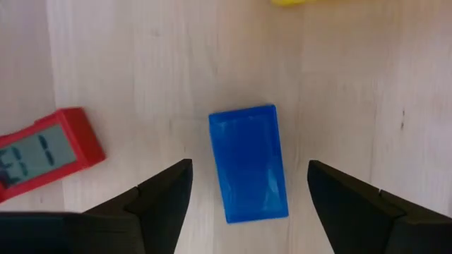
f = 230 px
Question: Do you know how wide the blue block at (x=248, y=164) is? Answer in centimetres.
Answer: 3.5

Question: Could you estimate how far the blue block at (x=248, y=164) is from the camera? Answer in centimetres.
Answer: 12.0

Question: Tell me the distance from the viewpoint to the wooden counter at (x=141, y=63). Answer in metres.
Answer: 0.129

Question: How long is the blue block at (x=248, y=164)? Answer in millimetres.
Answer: 60

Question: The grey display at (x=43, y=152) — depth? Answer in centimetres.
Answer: 12.6

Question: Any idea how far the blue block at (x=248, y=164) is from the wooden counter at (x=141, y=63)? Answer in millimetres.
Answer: 82

